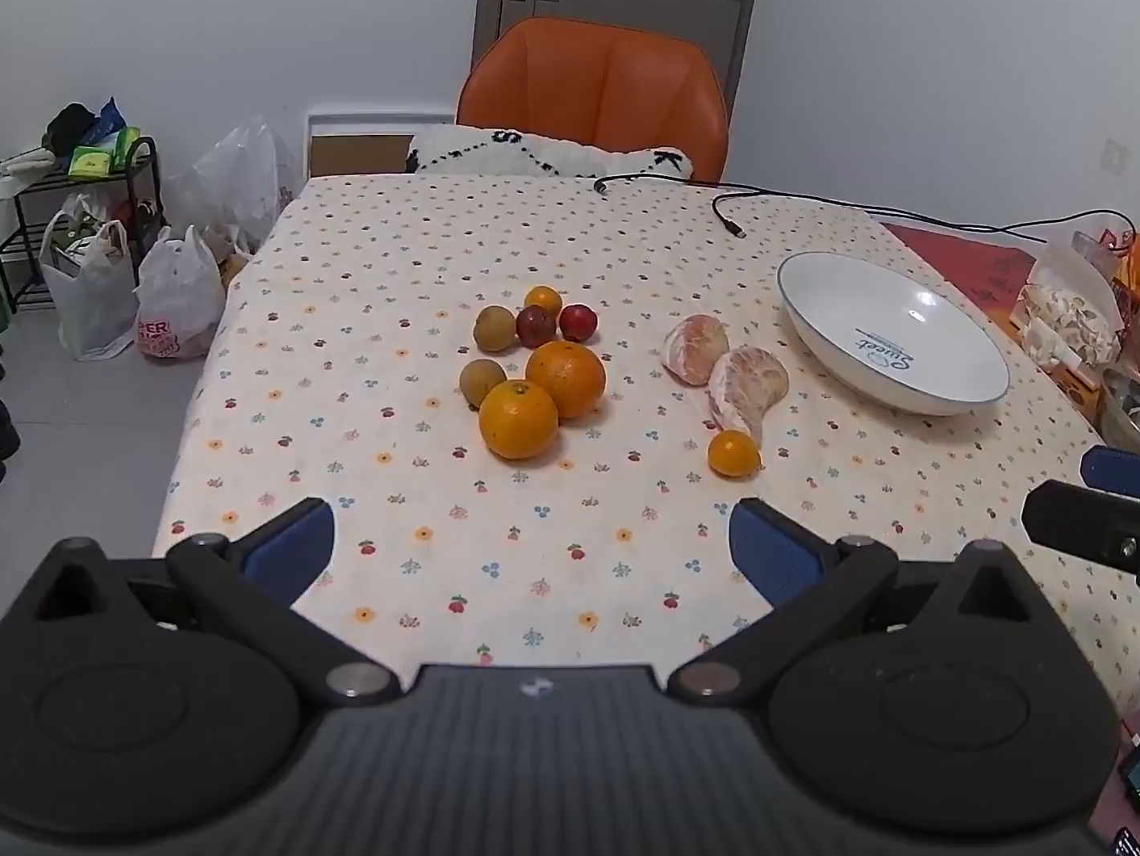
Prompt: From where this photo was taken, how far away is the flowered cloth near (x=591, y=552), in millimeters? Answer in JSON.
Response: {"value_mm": 254}

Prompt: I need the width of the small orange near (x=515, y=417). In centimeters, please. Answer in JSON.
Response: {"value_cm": 3.8}

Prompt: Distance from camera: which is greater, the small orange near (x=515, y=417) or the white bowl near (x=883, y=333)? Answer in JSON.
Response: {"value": "white bowl"}

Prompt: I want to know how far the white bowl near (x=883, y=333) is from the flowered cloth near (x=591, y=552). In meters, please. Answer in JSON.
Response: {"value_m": 0.343}

